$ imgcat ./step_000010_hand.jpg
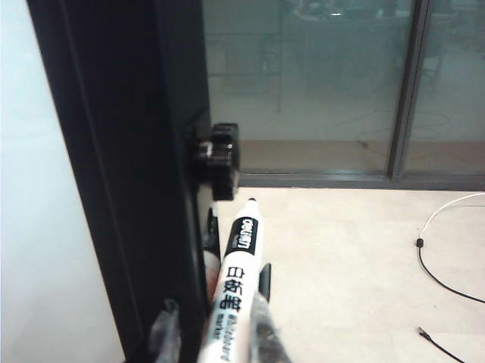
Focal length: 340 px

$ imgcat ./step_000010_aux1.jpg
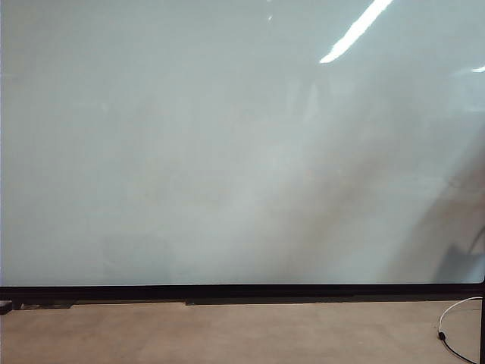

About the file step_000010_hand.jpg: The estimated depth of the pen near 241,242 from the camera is 14 centimeters.
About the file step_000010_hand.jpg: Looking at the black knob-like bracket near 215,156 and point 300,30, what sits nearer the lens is the black knob-like bracket near 215,156.
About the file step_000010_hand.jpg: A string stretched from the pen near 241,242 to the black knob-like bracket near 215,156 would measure 6 centimeters.
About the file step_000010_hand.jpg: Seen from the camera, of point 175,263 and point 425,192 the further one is point 425,192.
